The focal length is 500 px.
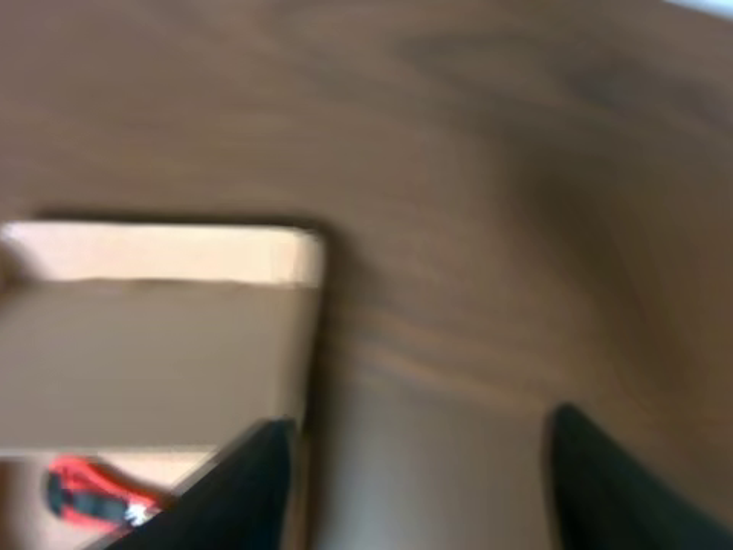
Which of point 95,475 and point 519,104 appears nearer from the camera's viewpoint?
point 95,475

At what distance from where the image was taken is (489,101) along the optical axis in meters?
0.362

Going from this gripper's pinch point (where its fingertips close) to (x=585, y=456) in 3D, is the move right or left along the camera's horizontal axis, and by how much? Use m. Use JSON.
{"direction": "right", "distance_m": 0.024}

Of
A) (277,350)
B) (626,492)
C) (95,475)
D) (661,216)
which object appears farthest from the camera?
(661,216)

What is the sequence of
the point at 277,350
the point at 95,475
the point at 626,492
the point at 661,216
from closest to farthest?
1. the point at 626,492
2. the point at 277,350
3. the point at 95,475
4. the point at 661,216

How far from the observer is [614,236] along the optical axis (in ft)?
1.145

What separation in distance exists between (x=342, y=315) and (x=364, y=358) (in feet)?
0.107

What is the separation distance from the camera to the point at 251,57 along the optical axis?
1.201ft

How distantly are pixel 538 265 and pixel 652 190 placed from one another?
4.27 inches

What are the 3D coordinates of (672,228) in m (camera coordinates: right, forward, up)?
(0.229, 0.350, 0.035)

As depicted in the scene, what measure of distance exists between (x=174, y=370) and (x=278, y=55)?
0.233 m

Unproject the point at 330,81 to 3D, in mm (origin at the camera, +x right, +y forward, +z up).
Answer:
(-25, 364, 141)

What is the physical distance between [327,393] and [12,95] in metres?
0.299

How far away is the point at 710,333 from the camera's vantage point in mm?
339

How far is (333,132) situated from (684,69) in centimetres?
28.0

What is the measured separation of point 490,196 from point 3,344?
308mm

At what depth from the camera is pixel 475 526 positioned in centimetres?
32.3

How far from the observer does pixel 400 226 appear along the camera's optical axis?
1.149 feet

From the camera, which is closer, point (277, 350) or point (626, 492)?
point (626, 492)

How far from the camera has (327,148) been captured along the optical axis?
1.172 feet

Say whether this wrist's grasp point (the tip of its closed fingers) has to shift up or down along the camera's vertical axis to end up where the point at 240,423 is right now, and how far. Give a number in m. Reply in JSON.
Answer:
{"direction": "down", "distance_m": 0.038}

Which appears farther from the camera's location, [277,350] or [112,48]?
[112,48]

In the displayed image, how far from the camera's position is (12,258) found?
0.348 meters

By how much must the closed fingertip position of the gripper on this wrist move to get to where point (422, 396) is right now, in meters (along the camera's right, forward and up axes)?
(0.030, 0.240, -0.048)

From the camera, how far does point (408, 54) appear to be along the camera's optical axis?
366 mm

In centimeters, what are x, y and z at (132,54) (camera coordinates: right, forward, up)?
(-16.6, 36.6, 15.7)

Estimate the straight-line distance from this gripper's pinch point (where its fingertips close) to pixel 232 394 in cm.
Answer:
18.7
